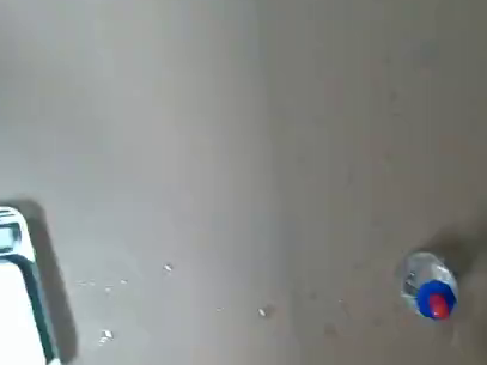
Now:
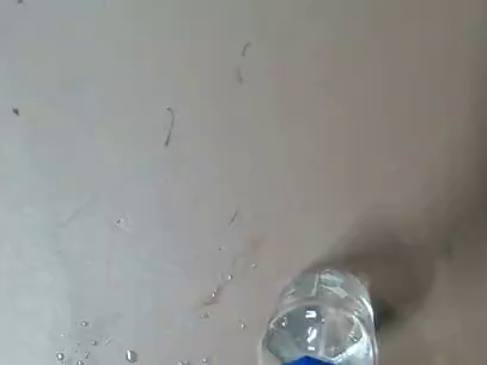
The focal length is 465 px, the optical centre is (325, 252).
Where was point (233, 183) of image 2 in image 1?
[380, 206]
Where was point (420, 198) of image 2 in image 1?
[473, 217]
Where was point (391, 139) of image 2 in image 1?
[460, 188]
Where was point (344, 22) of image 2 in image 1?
[441, 132]
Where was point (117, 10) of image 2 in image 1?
[332, 120]
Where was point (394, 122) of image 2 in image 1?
[462, 180]
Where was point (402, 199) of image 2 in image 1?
[464, 218]
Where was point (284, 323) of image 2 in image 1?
[417, 270]
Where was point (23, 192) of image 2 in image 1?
[270, 205]
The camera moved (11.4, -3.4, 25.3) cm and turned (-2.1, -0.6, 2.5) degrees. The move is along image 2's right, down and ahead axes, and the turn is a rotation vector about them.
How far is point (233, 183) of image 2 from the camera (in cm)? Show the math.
Same point in image 1: (380, 206)
Lens distortion: small
Corrected for the turn = (380, 206) rotated by (2.1, 0.6, -2.5) degrees = (383, 186)
Disparity in x = 383 - 233 = 150 px
Pixels from centre = 383 - 325 = 58 px
Depth = (focal length × move right - pixels from centre × move ahead) / disparity = (465 × 11.4 - 58 × 25.3) / 150 = (5301 - 1467.4) / 150 = 3833.6 / 150 = 25.6 cm
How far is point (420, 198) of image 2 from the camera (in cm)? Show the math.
Same point in image 1: (473, 217)
Lens distortion: small
Corrected for the turn = (473, 217) rotated by (2.1, 0.6, -2.5) degrees = (477, 193)
Disparity in x = 477 - 420 = 57 px
Pixels from centre = 477 - 325 = 152 px
Depth = (focal length × move right - pixels from centre × move ahead) / disparity = (465 × 11.4 - 152 × 25.3) / 57 = (5301 - 3845.6) / 57 = 1455.4 / 57 = 25.5 cm
